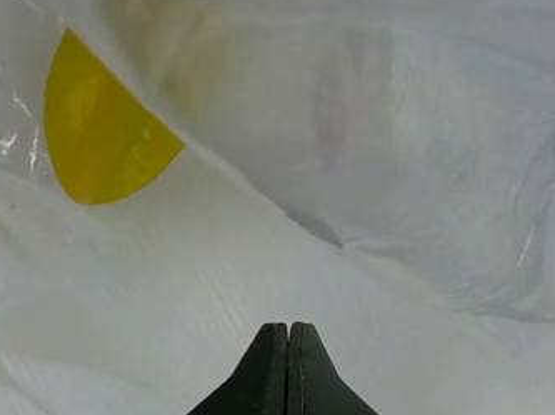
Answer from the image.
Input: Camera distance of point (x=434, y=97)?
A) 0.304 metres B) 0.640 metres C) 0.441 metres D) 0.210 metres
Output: A
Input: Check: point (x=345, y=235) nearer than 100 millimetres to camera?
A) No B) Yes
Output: A
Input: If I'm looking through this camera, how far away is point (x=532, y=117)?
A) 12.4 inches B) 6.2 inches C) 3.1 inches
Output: A
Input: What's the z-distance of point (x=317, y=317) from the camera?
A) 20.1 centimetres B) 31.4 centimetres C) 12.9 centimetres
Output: B
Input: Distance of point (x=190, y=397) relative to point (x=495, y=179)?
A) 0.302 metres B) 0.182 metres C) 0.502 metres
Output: B
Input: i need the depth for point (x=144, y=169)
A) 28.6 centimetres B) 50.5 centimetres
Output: A
